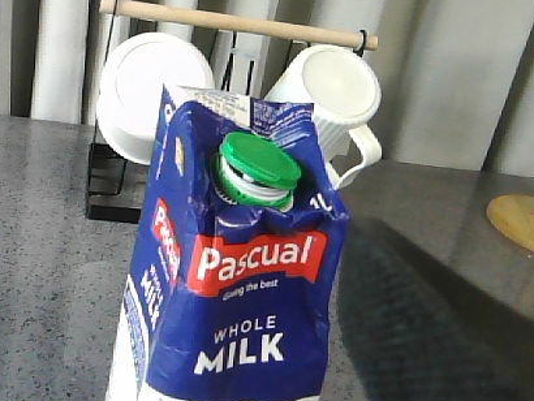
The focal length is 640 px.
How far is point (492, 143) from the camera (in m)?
0.784
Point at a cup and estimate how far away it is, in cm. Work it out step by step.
Location: (326, 77)
Endpoints: (297, 56), (378, 160)
Size in the image = √((378 − 297)² + (160 − 56)²) = 132 px
Real size ≈ 10.0 cm
Depth = focal length × real size / size in the image = 640 × 10.0 / 132 = 48.5 cm
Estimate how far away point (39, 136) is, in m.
0.671
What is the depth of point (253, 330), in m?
0.224
